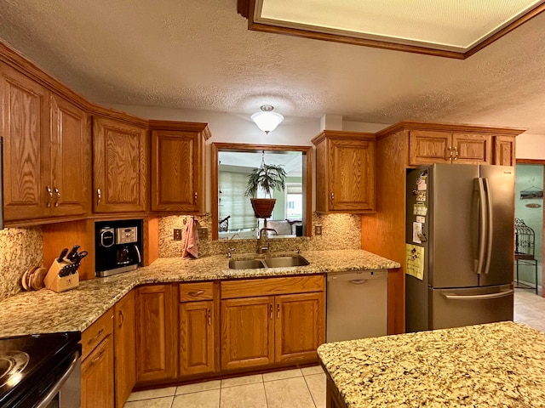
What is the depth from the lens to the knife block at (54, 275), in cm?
161.0
